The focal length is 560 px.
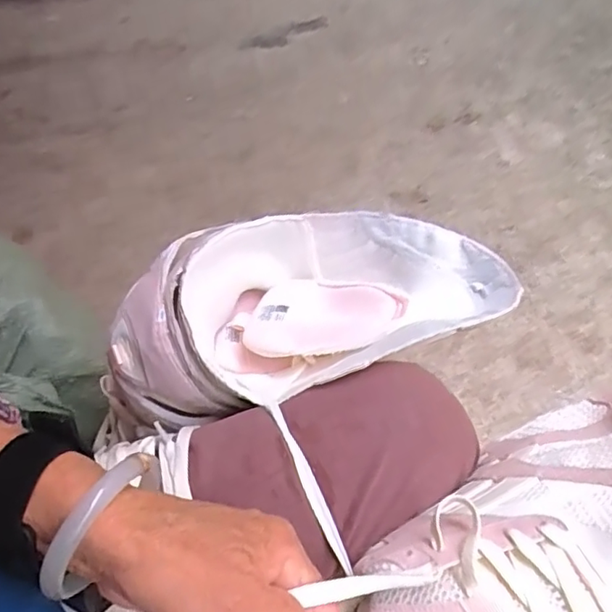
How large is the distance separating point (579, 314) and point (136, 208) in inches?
29.37

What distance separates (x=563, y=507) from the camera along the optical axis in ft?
0.945

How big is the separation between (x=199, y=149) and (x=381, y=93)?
380 mm

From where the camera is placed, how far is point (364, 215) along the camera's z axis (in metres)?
0.438

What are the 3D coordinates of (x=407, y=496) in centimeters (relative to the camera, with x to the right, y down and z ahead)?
(5.7, 10.8, 31.7)

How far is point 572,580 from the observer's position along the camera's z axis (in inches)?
10.38

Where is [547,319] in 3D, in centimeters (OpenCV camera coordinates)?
(36.0, 2.0, 83.5)

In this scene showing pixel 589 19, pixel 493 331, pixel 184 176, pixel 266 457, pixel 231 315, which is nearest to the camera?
pixel 266 457

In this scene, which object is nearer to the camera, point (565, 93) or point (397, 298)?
point (397, 298)

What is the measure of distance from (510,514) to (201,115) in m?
0.999

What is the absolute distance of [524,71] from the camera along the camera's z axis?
1.161m

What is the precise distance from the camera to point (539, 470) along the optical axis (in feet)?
1.037

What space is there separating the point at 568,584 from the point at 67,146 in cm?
118.0

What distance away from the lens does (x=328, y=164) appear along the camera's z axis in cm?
105.9

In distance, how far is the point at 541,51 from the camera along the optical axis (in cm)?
120.4

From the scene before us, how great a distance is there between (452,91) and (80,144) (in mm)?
771

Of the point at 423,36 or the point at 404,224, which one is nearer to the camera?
the point at 404,224

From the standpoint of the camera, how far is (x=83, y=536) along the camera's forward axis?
0.717ft

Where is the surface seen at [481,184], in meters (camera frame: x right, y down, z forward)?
(0.311, -0.215, 0.990)

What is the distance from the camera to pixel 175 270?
408 mm

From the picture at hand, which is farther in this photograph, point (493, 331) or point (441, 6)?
point (441, 6)

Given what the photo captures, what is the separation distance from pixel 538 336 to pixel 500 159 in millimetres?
375

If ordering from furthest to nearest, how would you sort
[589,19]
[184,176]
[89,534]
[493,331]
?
[589,19] > [184,176] > [493,331] > [89,534]
